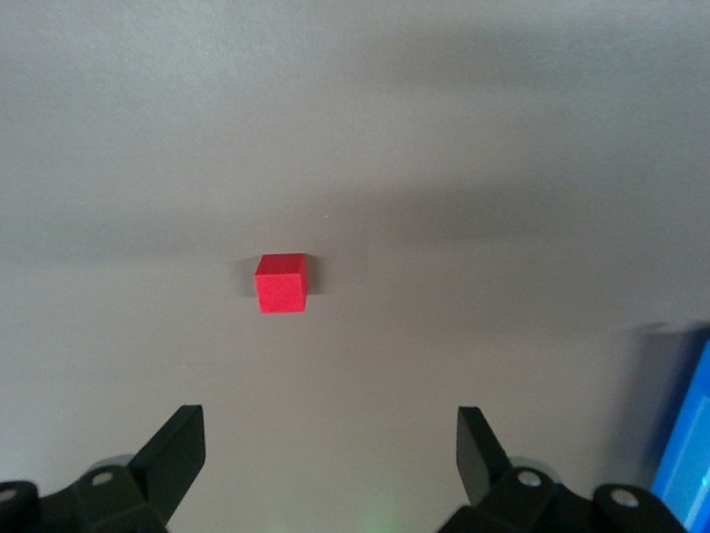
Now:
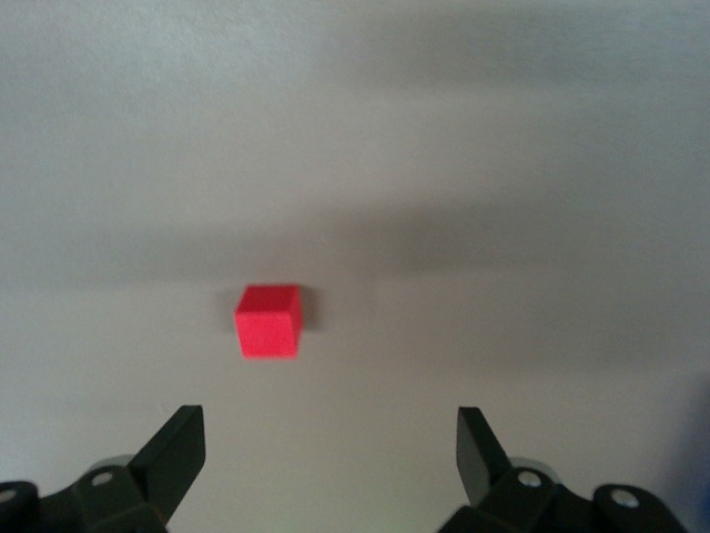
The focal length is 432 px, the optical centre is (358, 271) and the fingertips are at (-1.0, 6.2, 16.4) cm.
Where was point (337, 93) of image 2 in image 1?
[340, 97]
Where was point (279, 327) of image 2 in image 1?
[291, 287]
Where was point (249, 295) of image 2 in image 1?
[262, 262]
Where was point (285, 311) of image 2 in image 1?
[296, 273]
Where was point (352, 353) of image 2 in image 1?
[351, 313]
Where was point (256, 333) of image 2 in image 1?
[271, 291]
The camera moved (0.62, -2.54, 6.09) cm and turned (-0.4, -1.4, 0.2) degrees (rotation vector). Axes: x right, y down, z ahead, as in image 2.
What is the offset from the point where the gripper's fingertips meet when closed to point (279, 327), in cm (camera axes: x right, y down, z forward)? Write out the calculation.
In image 1: (291, 287)
Lens distortion: small
Without the rotation = (291, 287) rotated by (0.4, 1.4, -0.2) degrees = (302, 284)
Disparity in y = 284 - 327 = -43 px
Pixels from centre = 284 - 271 = 13 px
Depth = (focal length * move down - pixels from centre * move ahead) / disparity = (432 * (-2.54) - 13 * 6.09) / (-43) = (-1097.28 - 79.17) / (-43) = -1176.45 / (-43) = 27.4 cm
Right of the camera = (x - centre x) * depth / focal length = (279 - 358) * 27.4 / 432 = -5.0 cm
Down from the camera = (y - centre y) * depth / focal length = (327 - 271) * 27.4 / 432 = 3.6 cm
Offset = (right, down, depth) - fingertips = (-5.0, 3.6, 27.4) - (-1.0, 6.2, 16.4) = (-4.0, -2.6, 11.0) cm
Between the fingers? no
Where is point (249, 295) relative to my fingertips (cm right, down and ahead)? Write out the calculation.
In image 1: (262, 262)
Lens distortion: small
Without the rotation = (262, 262) rotated by (0.4, 1.4, -0.2) degrees = (273, 259)
Disparity in y = 259 - 295 = -36 px
Pixels from centre = 259 - 271 = -12 px
Depth = (focal length * move down - pixels from centre * move ahead) / disparity = (432 * (-2.54) - (-12) * 6.09) / (-36) = (-1097.28 - (-73.08)) / (-36) = -1024.2 / (-36) = 28.5 cm
Right of the camera = (x - centre x) * depth / focal length = (249 - 358) * 28.5 / 432 = -7.2 cm
Down from the camera = (y - centre y) * depth / focal length = (295 - 271) * 28.5 / 432 = 1.6 cm
Offset = (right, down, depth) - fingertips = (-7.2, 1.6, 28.5) - (-1.0, 6.2, 16.4) = (-6.2, -4.6, 12.1) cm
Between the fingers? no
